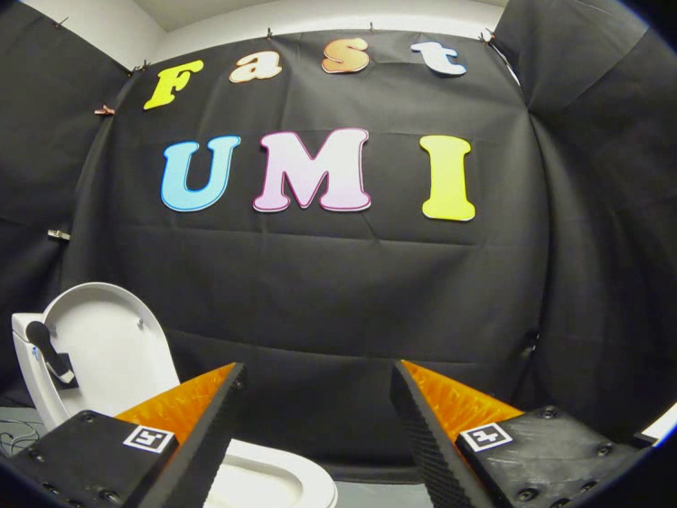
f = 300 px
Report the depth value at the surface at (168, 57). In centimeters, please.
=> 125.4
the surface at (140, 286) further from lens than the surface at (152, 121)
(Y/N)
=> N.
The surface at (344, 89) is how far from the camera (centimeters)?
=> 92.1
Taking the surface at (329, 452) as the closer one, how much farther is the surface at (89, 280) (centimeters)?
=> 26.1
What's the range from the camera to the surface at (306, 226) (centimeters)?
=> 85.0
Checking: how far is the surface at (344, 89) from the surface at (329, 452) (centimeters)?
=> 141.0
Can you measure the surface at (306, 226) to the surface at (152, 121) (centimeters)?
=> 108.5
